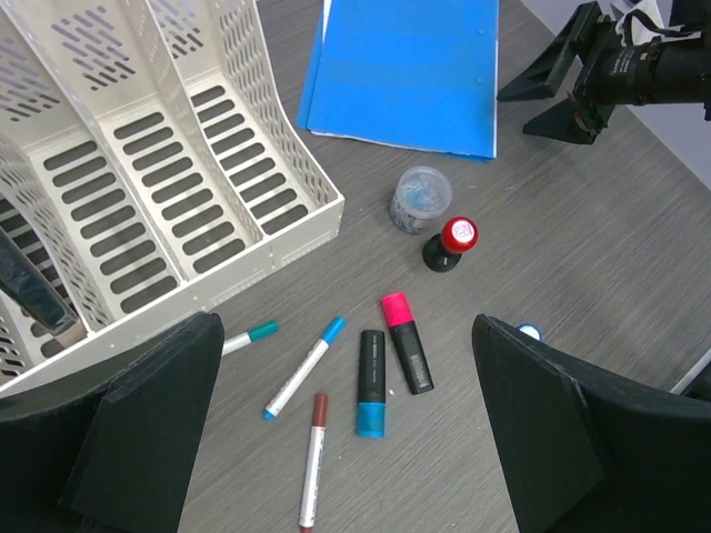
far object the spot at pixel (x=413, y=455) vs the spot at pixel (x=184, y=438): The spot at pixel (x=413, y=455).
the spot at pixel (x=228, y=120) camera depth: 51.8 cm.
camera-to-spot at pixel (x=153, y=30) distance: 34.2 cm.
the spot at pixel (x=634, y=365)/the spot at pixel (x=607, y=455) farther from lens: The spot at pixel (x=634, y=365).
the spot at pixel (x=692, y=182) z-depth: 58.3 cm.
